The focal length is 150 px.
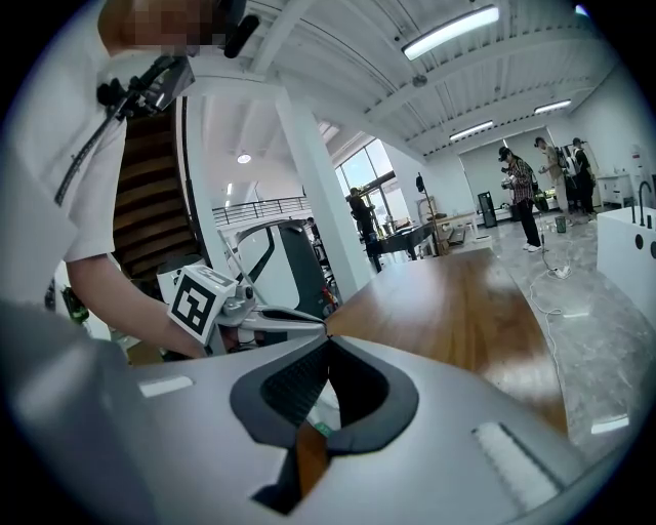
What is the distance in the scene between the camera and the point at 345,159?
638.9cm

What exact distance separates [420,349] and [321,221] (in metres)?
1.128

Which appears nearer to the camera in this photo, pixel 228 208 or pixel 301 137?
pixel 301 137

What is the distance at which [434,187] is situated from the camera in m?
4.318

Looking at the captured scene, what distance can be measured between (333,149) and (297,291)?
6930 millimetres

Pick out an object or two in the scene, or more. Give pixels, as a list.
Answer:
- pack (320, 410)

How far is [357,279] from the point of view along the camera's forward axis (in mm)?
1196

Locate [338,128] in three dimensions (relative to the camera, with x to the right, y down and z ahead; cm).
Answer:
(37.7, -525.6, 507.9)

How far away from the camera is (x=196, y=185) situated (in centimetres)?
75.0

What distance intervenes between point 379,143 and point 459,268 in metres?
6.880

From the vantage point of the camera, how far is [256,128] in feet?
12.220

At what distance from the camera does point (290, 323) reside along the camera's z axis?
6.87 inches

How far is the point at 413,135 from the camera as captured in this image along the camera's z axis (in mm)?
2879

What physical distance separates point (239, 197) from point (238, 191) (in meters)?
0.265

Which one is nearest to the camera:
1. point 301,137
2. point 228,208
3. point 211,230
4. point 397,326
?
point 397,326

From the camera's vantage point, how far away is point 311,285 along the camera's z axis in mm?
1422

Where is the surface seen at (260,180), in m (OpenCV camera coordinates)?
(-2.890, -3.365, 5.828)

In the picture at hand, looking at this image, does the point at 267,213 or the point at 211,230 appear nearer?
the point at 211,230
